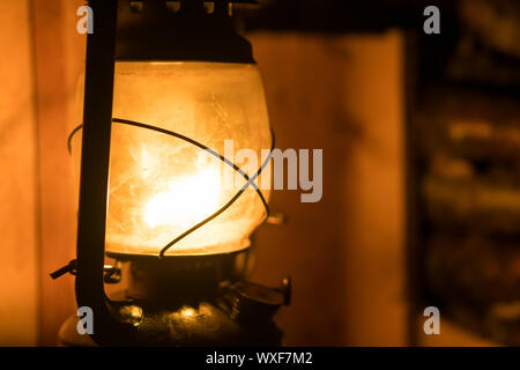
The maximum extent of the curved wire frame is roughly 116 mm.
A gripper closing on the glass lamp globe needs an opening of about 109 mm.
